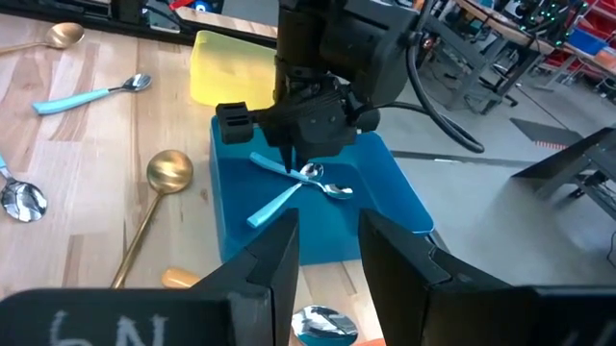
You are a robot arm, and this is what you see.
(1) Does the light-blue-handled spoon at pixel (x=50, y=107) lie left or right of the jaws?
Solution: In the photo, the light-blue-handled spoon at pixel (x=50, y=107) is found to the left of the gripper.
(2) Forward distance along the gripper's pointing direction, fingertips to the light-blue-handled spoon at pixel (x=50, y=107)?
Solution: The light-blue-handled spoon at pixel (x=50, y=107) lies ahead of the gripper tips, along the gripper axis, by 27.5 cm.
